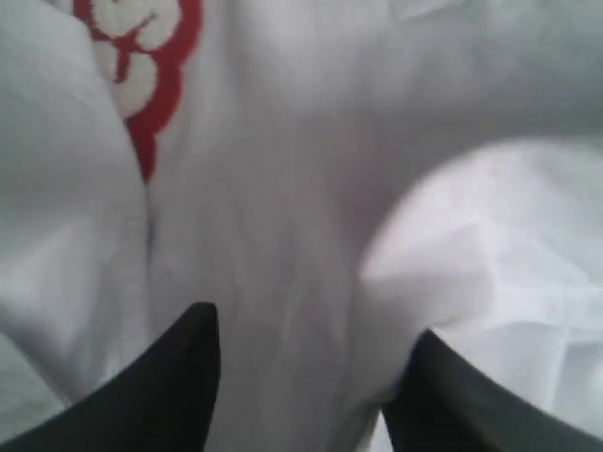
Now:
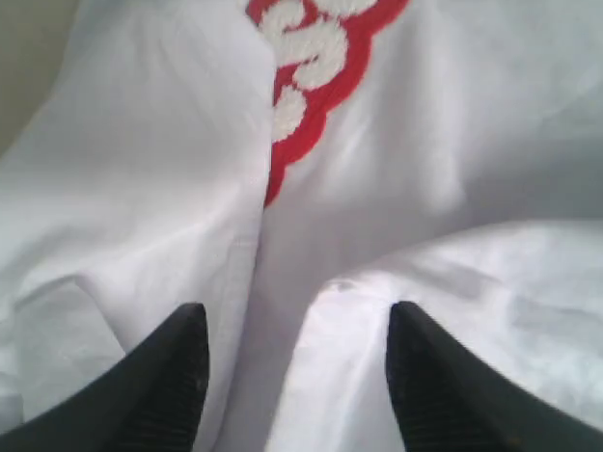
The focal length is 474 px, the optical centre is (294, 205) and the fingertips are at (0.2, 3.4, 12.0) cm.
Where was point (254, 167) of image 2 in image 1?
[113, 152]
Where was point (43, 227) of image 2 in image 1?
out of view
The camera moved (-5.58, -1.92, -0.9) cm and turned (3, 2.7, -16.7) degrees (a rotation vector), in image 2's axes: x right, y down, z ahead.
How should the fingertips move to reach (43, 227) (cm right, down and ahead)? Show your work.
In image 1: out of view, so can't triangulate
Depth ≈ 19.9 cm
Right of the camera ≈ -10.4 cm
Down from the camera ≈ 1.0 cm
Offset = (right, down, depth) - fingertips = (-10.4, 1.0, 19.9) - (0.2, 3.4, 12.0) = (-10.6, -2.4, 7.9) cm
Would closing now pinch that exact spot? no
